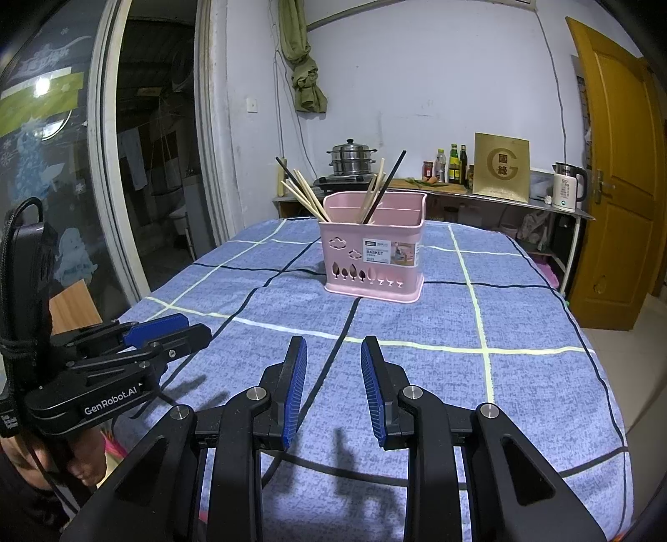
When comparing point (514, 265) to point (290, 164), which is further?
point (290, 164)

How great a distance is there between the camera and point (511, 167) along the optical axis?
90.2cm

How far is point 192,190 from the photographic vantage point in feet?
5.678

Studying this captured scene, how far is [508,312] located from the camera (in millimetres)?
291

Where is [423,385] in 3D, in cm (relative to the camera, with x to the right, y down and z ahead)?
(8.9, 10.1, 22.1)

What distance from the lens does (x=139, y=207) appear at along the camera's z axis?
2498 mm

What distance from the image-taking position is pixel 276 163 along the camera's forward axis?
4.680 ft

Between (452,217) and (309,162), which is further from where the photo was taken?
(309,162)

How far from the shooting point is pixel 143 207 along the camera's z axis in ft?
8.416

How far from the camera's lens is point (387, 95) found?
136.3cm

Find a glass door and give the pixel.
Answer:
(63,167)

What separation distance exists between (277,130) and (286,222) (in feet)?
3.207

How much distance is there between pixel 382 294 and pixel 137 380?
321mm

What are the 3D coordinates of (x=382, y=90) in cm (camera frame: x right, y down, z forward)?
(34.5, -127.8, 135.7)

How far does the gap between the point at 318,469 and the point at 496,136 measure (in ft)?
4.353

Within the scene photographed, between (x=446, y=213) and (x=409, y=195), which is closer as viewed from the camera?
(x=409, y=195)

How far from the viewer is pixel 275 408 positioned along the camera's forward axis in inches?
2.86

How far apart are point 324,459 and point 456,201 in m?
1.585
